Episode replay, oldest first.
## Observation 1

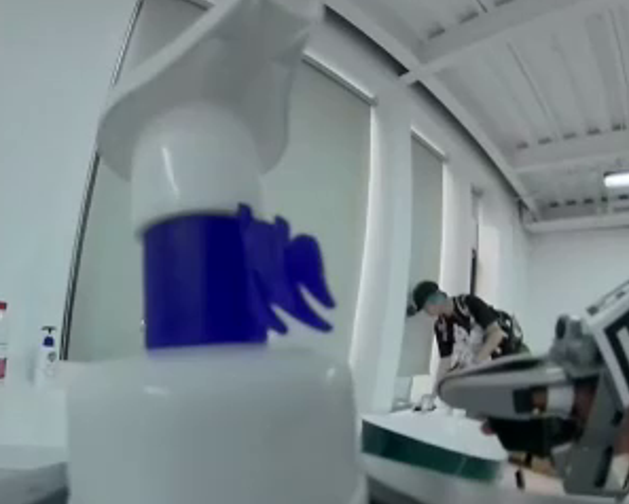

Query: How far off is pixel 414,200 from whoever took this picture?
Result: 2447 millimeters
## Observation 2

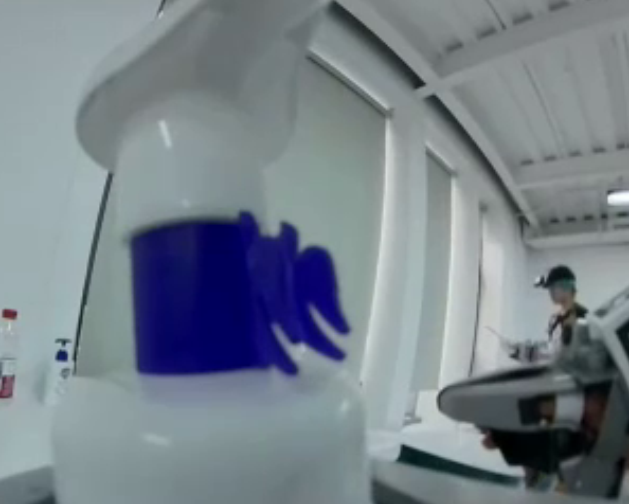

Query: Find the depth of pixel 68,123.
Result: 700 millimeters
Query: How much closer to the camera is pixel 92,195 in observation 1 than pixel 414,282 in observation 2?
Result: 936 millimeters
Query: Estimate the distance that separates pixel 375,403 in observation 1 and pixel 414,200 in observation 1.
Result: 1455 millimeters
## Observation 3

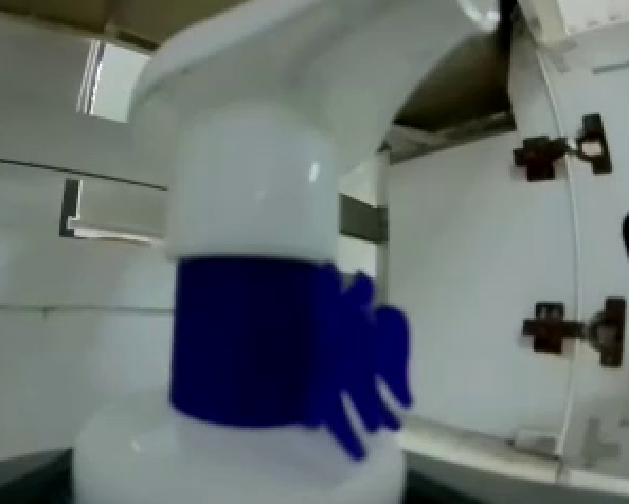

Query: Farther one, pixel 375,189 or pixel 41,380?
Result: pixel 375,189
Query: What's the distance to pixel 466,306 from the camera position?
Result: 381 millimeters
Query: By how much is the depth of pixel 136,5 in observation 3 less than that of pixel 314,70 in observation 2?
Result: 1491 millimeters
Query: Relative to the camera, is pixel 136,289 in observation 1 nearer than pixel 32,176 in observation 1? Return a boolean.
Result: false
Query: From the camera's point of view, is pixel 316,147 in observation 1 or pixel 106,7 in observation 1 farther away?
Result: pixel 316,147 in observation 1
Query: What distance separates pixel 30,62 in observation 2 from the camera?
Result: 623 millimeters
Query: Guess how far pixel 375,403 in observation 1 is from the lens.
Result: 1743 millimeters
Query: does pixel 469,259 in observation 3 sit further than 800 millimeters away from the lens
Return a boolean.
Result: false
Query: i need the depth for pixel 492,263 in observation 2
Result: 3281 millimeters
